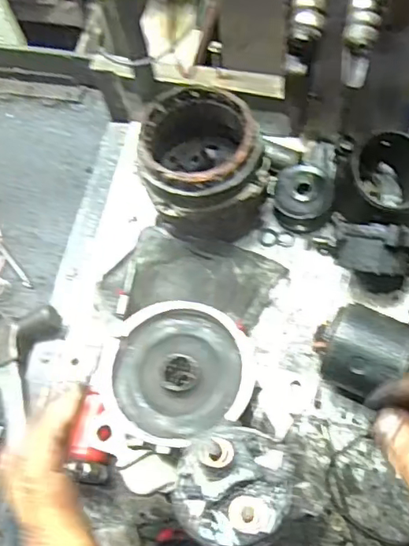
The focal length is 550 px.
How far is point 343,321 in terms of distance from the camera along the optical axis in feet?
1.628

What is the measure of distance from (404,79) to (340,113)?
0.075 meters

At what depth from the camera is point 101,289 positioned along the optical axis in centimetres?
61.6

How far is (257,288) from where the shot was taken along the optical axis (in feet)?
1.969

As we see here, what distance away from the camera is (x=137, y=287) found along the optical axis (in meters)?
0.610

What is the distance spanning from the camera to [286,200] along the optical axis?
61.4 centimetres

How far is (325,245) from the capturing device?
59.7cm

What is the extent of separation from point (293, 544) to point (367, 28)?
43.3cm

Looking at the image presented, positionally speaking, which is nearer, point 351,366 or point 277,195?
point 351,366

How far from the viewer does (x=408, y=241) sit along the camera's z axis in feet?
1.716

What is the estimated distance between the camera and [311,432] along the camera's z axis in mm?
524

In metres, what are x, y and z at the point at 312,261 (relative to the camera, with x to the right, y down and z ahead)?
(0.124, -0.009, 0.612)

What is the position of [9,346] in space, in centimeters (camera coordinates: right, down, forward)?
(-20.3, 8.2, 59.9)

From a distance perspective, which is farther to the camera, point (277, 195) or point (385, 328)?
point (277, 195)

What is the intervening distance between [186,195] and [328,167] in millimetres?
207

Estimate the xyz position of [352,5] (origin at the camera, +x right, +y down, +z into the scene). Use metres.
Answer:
(0.111, -0.193, 0.416)

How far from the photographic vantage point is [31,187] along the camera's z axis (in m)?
0.757

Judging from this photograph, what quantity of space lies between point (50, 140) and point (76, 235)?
17.6 cm

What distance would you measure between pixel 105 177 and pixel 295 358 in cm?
32.6

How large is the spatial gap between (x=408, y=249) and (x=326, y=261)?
10.0cm
